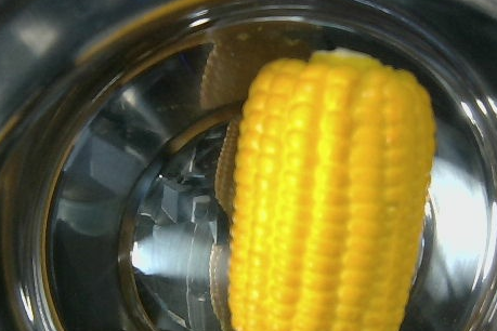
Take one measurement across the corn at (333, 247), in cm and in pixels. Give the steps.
Actual size ≈ 4.8 cm
Edge pixels: (232, 238), (415, 256)
Apparent size = √((415 − 232)² + (256 − 238)²) = 184 px
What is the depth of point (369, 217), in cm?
11.7
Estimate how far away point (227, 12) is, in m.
0.152
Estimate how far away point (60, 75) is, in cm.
10.9
